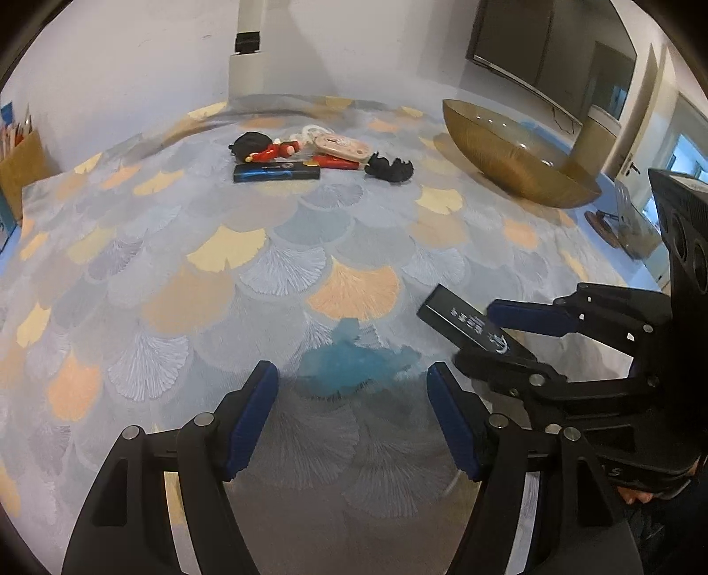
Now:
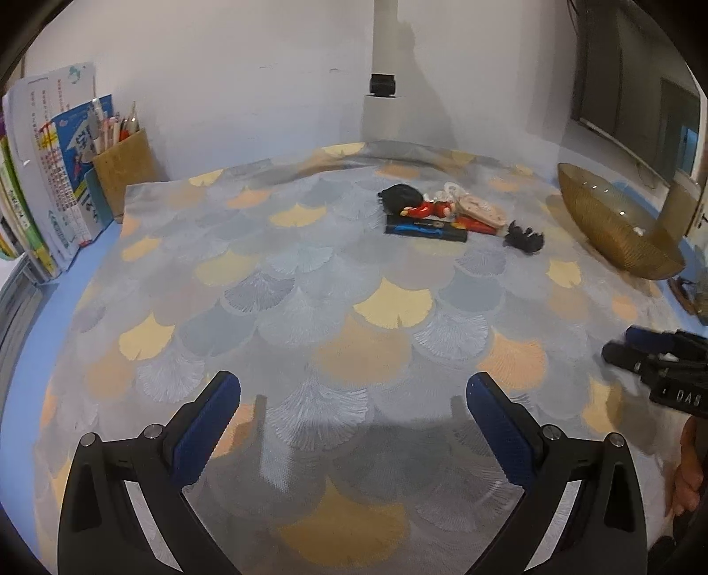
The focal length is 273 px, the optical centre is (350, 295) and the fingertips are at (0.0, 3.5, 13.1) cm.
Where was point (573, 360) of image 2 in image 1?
[438, 285]
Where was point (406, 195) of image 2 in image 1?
[251, 141]
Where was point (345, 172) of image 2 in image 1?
[208, 132]
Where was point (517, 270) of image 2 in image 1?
[376, 200]
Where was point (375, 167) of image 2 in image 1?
[238, 123]
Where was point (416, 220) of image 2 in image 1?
[264, 164]
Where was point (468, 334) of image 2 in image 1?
[301, 267]
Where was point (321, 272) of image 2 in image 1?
[165, 230]
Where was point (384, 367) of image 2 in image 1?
[205, 310]
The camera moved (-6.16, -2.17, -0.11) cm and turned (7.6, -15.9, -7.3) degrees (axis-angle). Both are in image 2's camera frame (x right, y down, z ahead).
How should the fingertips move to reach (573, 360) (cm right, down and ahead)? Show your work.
Same point in image 1: (438, 285)
Lens distortion: too large to triangulate
Depth by eye ~ 14.8 cm
Right of the camera ~ 16.5 cm
Down from the camera ~ 4.8 cm
From the fingertips = (right, down, depth) - fingertips = (16.5, 4.8, 14.8) - (0.0, 3.5, 13.1) = (16.5, 1.3, 1.7) cm
Between the fingers? no
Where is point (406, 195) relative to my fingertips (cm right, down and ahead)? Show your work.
Same point in image 1: (251, 141)
Lens distortion: too large to triangulate
Depth by eye ~ 23.5 cm
Right of the camera ~ 5.1 cm
Down from the camera ~ -9.2 cm
From the fingertips = (right, down, depth) - fingertips = (5.1, -9.2, 23.5) - (0.0, 3.5, 13.1) = (5.1, -12.7, 10.4) cm
Between the fingers? no
